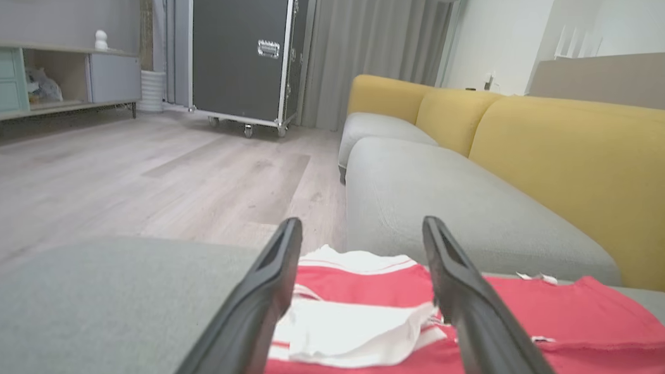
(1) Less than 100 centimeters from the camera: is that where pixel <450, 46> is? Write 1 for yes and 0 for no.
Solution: 0
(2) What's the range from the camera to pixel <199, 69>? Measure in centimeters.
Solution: 237 centimeters.
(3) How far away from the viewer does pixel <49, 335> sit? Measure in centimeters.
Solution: 24 centimeters.
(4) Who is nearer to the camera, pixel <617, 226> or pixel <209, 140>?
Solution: Pixel <617, 226>.
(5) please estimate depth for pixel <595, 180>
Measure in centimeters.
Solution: 75 centimeters.
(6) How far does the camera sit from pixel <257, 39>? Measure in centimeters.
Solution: 229 centimeters.
